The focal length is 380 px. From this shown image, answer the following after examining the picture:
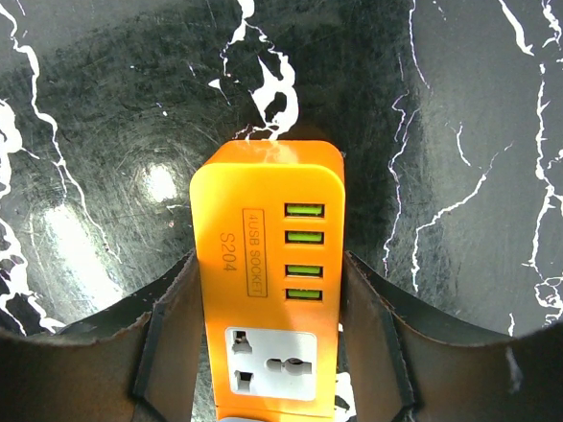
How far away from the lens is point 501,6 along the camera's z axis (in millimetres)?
121

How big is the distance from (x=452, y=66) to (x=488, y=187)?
0.159 feet

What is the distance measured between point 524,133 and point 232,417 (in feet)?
0.516

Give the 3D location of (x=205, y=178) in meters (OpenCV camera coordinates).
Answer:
(-0.023, -0.010, 0.114)

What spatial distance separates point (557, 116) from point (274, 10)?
0.350 ft

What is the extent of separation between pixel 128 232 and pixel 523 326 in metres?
0.180

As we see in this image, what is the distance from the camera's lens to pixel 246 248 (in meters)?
0.121

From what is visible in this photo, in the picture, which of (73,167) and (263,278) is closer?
(263,278)

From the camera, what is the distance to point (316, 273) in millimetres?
125

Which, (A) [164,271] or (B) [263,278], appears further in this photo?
(A) [164,271]

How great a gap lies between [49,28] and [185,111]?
2.13 inches

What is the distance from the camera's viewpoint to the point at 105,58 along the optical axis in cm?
13.2

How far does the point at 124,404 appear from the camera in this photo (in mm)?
67

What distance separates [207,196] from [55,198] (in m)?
0.081

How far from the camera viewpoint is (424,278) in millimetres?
162

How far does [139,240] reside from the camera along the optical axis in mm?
160

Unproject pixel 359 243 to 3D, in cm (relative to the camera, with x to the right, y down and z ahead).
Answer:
(3.2, 1.3, 15.6)

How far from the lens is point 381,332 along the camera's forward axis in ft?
0.274

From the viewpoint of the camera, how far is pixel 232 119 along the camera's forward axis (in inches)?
5.46

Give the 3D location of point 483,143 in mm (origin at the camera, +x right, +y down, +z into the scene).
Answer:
(75, -25, 138)

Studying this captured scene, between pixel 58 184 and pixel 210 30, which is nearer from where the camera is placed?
pixel 210 30
